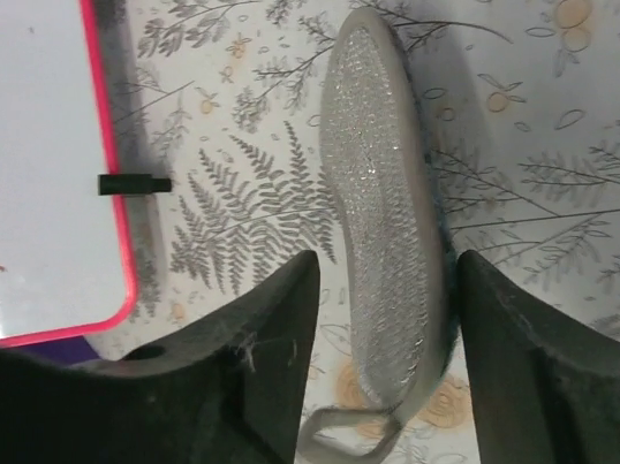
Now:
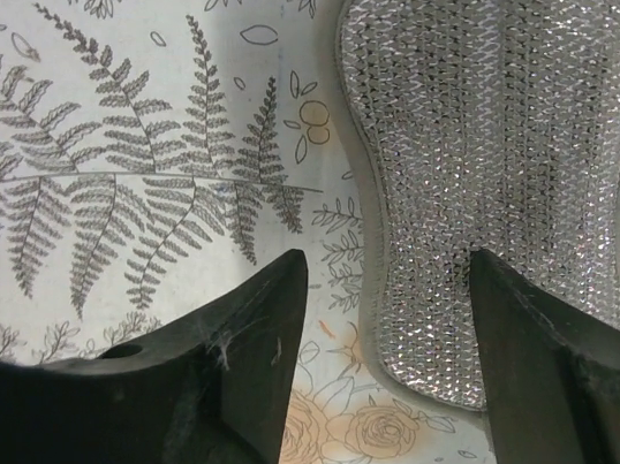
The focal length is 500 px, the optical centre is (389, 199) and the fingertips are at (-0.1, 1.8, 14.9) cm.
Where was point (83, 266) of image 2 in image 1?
[258, 276]
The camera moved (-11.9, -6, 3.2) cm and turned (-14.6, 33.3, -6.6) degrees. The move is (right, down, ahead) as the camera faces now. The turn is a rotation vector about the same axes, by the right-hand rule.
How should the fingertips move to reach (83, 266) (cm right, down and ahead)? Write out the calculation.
Match in image 1: (258, 276)
Lens distortion: small
With the camera's turn undone = (258, 276) rotated by (14.6, -33.3, 6.6) degrees = (-170, 104)
Disparity in x = -170 - 83 = -253 px
Pixels from centre = -170 - 389 = -559 px
Depth = (focal length × move right - pixels from centre × move ahead) / disparity = (500 × (-11.9) - (-559) × 3.2) / (-253) = (-5950 - (-1788.8)) / (-253) = -4161.2 / (-253) = 16.4 cm
Right of the camera ≈ -10.2 cm
Down from the camera ≈ 2.2 cm
From the fingertips = (right, down, depth) - fingertips = (-10.2, 2.2, 16.4) - (-0.1, 1.8, 14.9) = (-10.1, 0.4, 1.5) cm
If I closed now, would that point be between the fingertips? no
